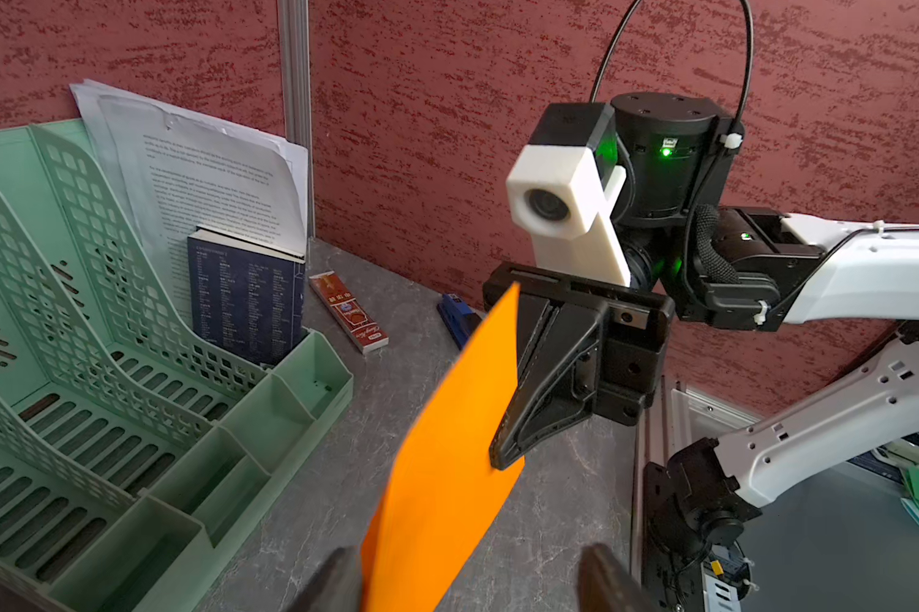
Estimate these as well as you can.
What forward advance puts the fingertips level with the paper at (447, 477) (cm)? Roughly 4.5 cm ahead of the tips.
